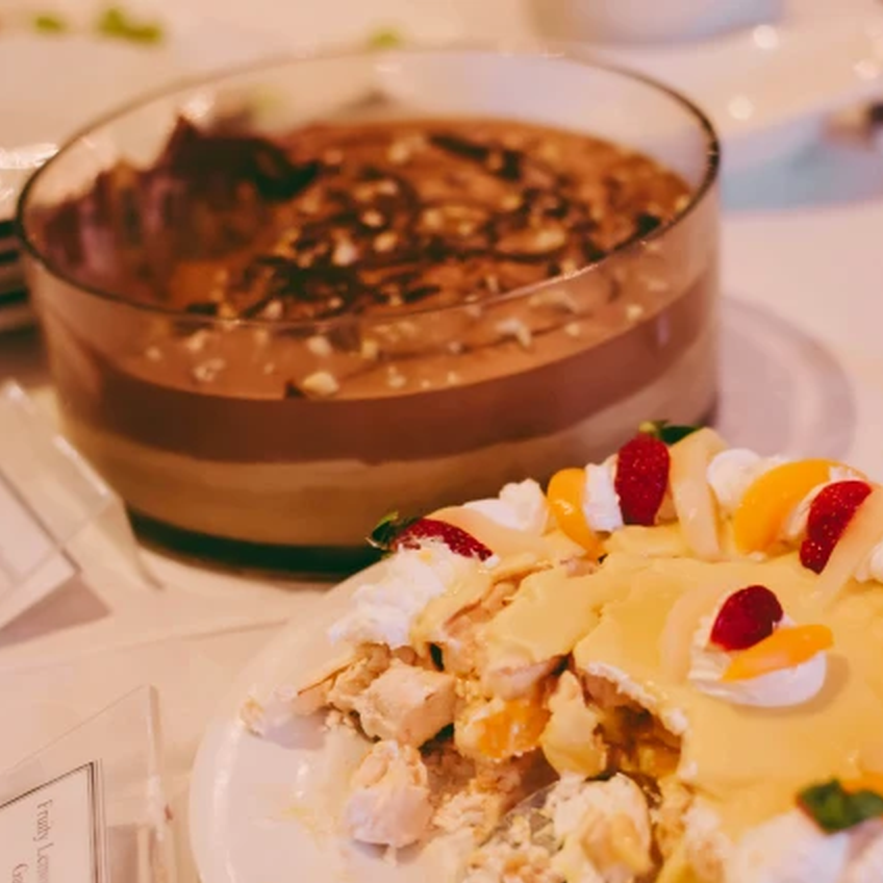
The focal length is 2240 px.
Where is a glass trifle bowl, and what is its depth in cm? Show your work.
Pixel: (371, 286)
Edge pixels: (46, 336), (715, 230)
Size in the image = sqrt((715 - 46)**2 + (336 - 230)**2) = 677 px
True size ~ 22.2 cm
Depth = focal length * true size / size in the image = 2240 * 22.2 / 677 = 73.5 cm
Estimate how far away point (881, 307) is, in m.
0.84
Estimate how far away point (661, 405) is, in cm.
71.6
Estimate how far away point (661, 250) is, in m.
0.69
